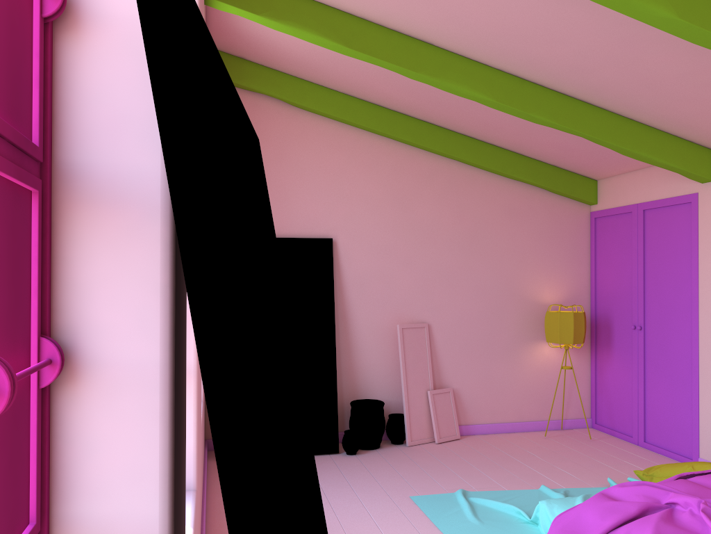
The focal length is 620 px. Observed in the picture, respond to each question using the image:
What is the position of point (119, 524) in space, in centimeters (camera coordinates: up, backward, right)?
(-43, -106, -41)

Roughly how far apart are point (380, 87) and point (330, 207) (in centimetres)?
135

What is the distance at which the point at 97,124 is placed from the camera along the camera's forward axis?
1.06m

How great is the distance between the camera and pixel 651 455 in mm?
6197

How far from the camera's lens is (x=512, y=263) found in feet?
23.4

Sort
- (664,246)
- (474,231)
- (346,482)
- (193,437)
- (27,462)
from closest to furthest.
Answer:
1. (27,462)
2. (193,437)
3. (346,482)
4. (664,246)
5. (474,231)

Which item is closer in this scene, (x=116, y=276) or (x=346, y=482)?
(x=116, y=276)

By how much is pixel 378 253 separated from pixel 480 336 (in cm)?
154

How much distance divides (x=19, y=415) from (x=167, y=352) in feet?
0.81

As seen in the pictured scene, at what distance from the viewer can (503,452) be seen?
20.6 ft

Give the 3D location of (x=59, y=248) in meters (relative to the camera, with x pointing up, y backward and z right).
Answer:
(0.04, -1.04, -0.50)

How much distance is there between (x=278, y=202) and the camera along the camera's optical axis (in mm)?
6535

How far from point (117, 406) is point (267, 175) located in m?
5.62

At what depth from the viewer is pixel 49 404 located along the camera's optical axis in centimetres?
103

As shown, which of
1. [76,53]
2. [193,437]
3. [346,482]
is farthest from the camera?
[346,482]

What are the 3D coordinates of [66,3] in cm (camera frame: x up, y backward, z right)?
(45, -102, -48)

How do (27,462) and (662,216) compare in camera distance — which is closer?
(27,462)

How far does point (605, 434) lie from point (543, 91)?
4.03 metres

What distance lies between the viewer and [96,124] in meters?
1.06

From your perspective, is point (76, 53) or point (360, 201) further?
point (360, 201)

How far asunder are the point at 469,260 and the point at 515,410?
182 centimetres

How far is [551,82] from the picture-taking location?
5.08 metres

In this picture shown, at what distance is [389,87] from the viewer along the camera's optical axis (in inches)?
240
